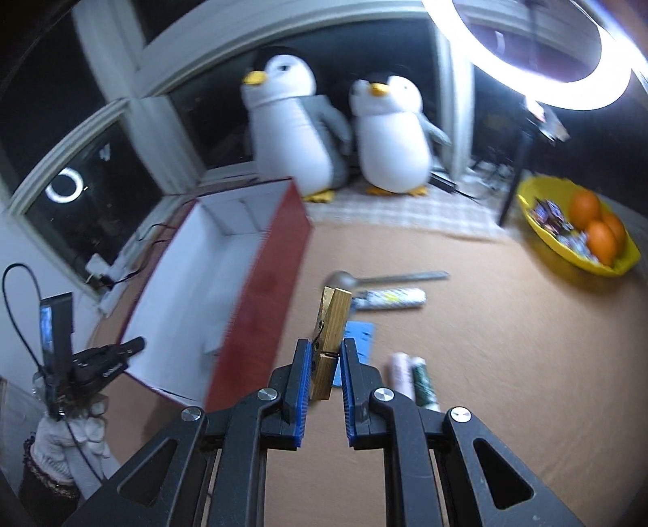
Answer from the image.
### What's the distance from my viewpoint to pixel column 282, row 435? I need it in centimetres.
That's 6.3 centimetres.

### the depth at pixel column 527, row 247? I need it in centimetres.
Its depth is about 29.6 centimetres.

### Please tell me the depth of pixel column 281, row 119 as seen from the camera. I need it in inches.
Depth: 13.5 inches.

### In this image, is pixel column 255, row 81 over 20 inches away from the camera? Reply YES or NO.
NO

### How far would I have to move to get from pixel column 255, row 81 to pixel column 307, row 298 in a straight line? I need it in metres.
They're about 0.349 metres apart.

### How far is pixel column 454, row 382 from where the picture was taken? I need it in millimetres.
Around 232 millimetres.

